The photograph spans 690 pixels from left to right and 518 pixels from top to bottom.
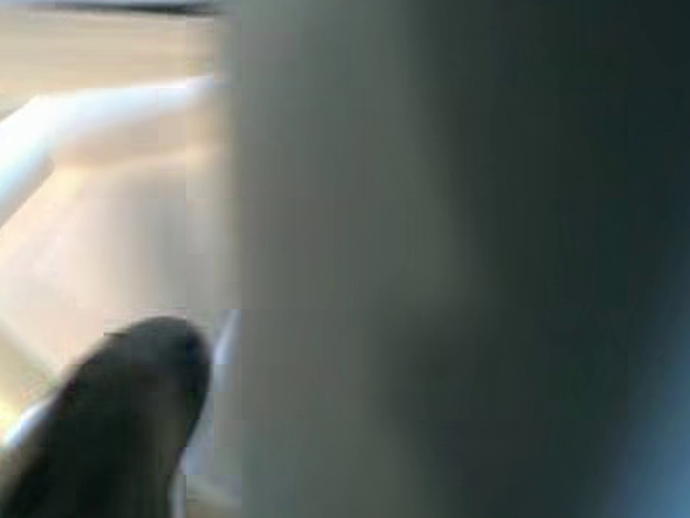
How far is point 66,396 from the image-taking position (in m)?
0.07

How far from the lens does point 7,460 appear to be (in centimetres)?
6.5

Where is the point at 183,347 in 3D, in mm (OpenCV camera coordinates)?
(-20, 11, 86)

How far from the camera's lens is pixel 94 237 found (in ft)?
0.75

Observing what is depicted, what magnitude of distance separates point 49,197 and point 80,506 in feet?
0.68

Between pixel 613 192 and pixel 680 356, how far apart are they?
0.02 m

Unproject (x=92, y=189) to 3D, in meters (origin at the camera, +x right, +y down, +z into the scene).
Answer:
(-0.095, -0.026, 0.257)

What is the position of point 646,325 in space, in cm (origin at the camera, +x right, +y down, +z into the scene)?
(2.7, 0.6, 6.4)

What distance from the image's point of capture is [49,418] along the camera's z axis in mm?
68

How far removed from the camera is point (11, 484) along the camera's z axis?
6.2cm

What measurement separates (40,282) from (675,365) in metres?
0.18

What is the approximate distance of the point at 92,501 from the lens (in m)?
0.06

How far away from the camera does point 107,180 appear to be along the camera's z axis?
264mm

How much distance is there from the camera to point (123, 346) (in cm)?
8.3

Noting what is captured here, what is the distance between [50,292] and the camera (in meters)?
0.20
